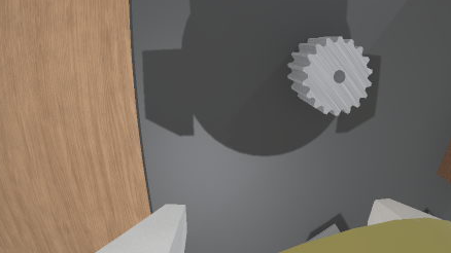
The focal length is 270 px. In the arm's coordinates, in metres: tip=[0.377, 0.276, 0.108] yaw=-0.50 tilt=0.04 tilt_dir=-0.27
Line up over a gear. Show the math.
Gear: pixel (324, 70)
Spot straight below the gripper: (262, 161)
Error right in the picture ≈ 0.019 m
Error up in the picture ≈ 0.050 m
Picture right, in the arm's axes = (cos(yaw), sin(yaw)) = (cos(-0.50), sin(-0.50)) = (0.878, -0.479)
Picture up, in the arm's axes = (-sin(yaw), cos(yaw)) = (0.479, 0.878)
Move = error right × picture right + error up × picture up = 0.019 × (0.878, -0.479) + 0.050 × (0.479, 0.878) = (0.041, 0.035) m
Goal = tip + move = (0.377, 0.276) + (0.041, 0.035) = (0.418, 0.311) m
Distance to move = √(0.041² + 0.035²) = 0.054 m
Already lined up (within 0.02 m)? 0.054 ≥ 0.02, so no
